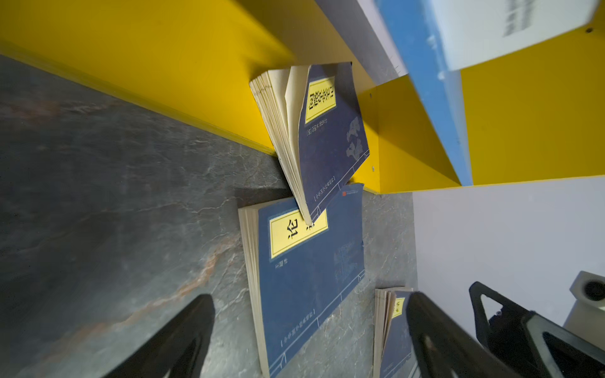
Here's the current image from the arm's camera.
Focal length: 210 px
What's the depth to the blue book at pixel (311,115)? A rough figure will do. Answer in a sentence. The camera is 20cm from the blue book at pixel (311,115).
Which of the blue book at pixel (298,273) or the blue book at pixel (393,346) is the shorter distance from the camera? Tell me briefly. Going with the blue book at pixel (298,273).
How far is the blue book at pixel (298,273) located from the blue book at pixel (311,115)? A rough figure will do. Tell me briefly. Straight line: 14cm.
